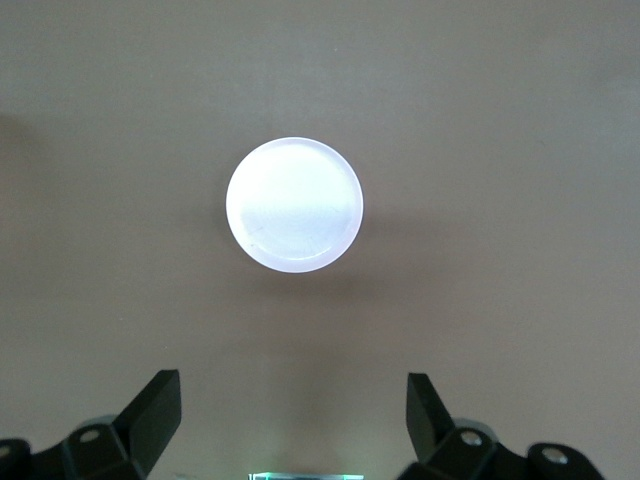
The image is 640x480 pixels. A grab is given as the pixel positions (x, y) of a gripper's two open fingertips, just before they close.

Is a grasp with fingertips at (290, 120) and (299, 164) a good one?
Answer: Yes

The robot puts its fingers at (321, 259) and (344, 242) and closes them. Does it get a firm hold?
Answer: No

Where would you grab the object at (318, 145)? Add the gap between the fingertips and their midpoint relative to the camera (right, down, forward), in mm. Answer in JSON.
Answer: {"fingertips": [[243, 141], [265, 173]], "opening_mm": 51, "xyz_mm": [-91, -113, 521]}

